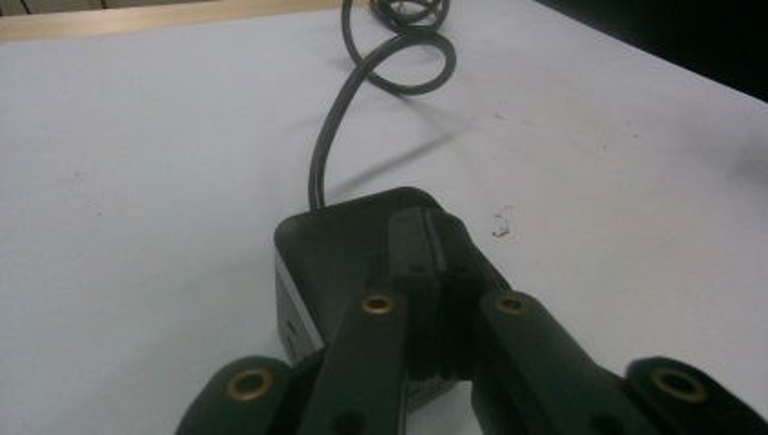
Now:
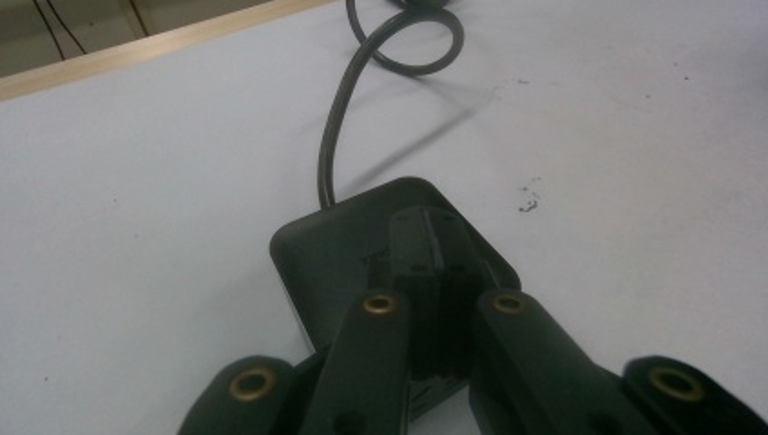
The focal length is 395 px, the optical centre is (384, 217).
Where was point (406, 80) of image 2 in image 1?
[391, 97]
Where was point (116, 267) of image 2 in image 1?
[76, 245]
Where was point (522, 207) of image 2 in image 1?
[495, 232]
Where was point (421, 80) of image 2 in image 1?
[405, 100]
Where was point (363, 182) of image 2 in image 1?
[346, 188]
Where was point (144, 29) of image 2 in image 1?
[102, 2]
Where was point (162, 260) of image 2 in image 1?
[129, 242]
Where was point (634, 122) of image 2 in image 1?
[593, 167]
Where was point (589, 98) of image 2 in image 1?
[556, 140]
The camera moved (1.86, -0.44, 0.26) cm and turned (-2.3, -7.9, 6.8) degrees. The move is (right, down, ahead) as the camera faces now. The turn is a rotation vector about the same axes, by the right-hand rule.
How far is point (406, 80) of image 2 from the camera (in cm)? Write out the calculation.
In image 1: (391, 97)
Lens distortion: small
With the camera's turn undone = (391, 97) rotated by (2.3, 7.9, -6.8) degrees = (431, 75)
Parallax in x = 431 − 406 = 25 px
Pixels from centre = 431 − 384 = 47 px
Depth = (focal length × move right − pixels from centre × move ahead) / parallax = (395 × 1.86 − 47 × 0.26) / 25 = (734.7 − 12.22) / 25 = 722.48 / 25 = 28.9 cm
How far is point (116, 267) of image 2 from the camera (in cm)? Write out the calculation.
In image 1: (76, 245)
Lens distortion: small
With the camera's turn undone = (76, 245) rotated by (2.3, 7.9, -6.8) degrees = (160, 257)
Parallax in x = 160 − 116 = 44 px
Pixels from centre = 160 − 384 = -224 px
Depth = (focal length × move right − pixels from centre × move ahead) / parallax = (395 × 1.86 − (-224) × 0.26) / 44 = (734.7 − (-58.24)) / 44 = 792.94 / 44 = 18.0 cm
